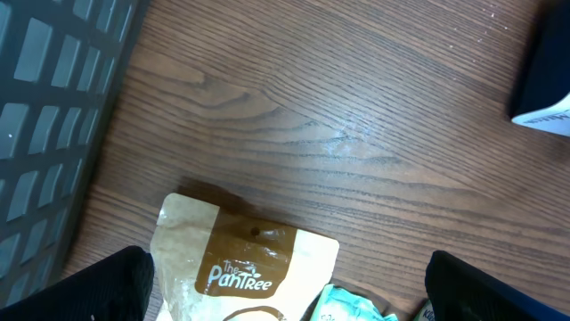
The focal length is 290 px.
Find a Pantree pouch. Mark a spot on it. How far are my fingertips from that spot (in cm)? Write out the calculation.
Where the fingertips would meet: at (283, 263), depth ~ 9.5 cm
Pantree pouch: at (244, 267), depth ~ 22.7 cm
Forward = object depth - fingertip depth = 22.7 - 9.5 = 13.2 cm
Right of the fingertips ~ -3.2 cm
Down from the fingertips ~ 5.0 cm
Total distance = sqrt(forward**2 + right**2 + down**2) = sqrt(13.2**2 + (-3.2)**2 + 5.0**2) = 14.5 cm
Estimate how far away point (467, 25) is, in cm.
25.2
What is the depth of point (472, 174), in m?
0.266
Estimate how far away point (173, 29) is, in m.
0.237
